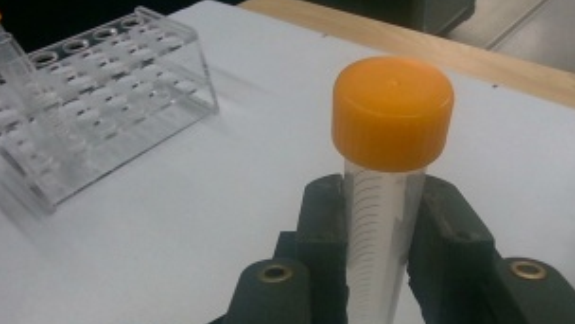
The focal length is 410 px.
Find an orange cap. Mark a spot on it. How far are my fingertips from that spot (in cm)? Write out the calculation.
Where the fingertips would meet: pixel (380, 238), depth ≈ 11.2 cm
Orange cap: pixel (394, 91), depth ≈ 6.5 cm
Ahead = object depth - fingertip depth = 6.5 - 11.2 = -4.7 cm
Right of the fingertips ≈ -0.1 cm
Down from the fingertips ≈ -2.6 cm
Total distance = √(ahead² + right² + down²) = √((-4.7)² + (-0.1)² + (-2.6)²) = 5.4 cm
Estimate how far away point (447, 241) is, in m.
0.076
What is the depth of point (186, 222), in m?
0.277
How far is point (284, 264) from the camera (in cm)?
7.6
